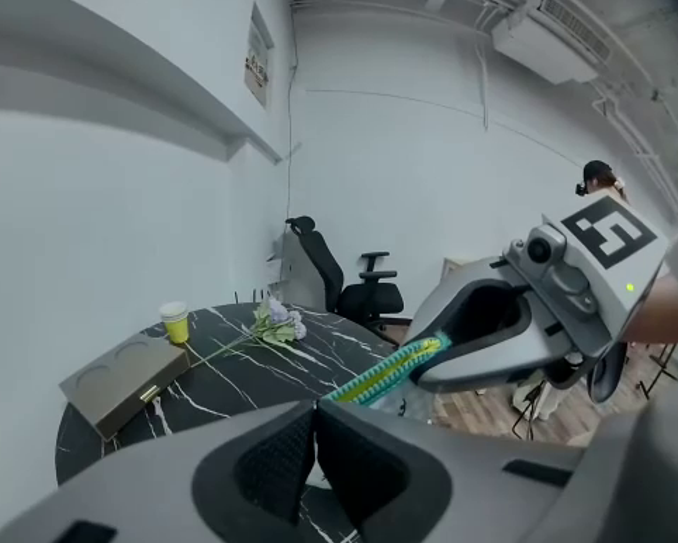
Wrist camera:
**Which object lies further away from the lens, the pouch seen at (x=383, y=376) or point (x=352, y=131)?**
Point (x=352, y=131) is deeper.

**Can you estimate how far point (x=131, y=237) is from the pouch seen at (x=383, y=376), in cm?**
That's roughly 72.7 centimeters.

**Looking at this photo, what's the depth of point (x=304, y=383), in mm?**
Depth: 400 millimeters.

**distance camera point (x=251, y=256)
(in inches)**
The camera is 49.9 inches from point (x=251, y=256).

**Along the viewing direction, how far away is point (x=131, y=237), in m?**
Maybe 0.450 meters.

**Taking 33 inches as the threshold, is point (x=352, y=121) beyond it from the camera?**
Yes.

